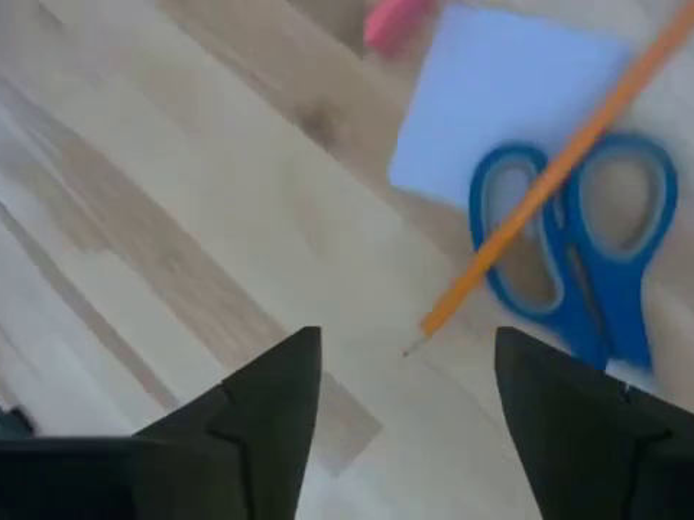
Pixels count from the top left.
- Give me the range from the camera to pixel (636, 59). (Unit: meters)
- Estimated at 0.166 meters.
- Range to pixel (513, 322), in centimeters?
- Roughly 19.9 centimeters from the viewpoint.
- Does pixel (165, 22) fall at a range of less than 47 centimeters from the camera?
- yes
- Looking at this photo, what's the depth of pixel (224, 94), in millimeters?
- It's roughly 244 millimeters from the lens.
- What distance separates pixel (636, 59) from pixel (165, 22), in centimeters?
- approx 22.8 centimeters
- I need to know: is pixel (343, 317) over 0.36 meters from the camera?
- no
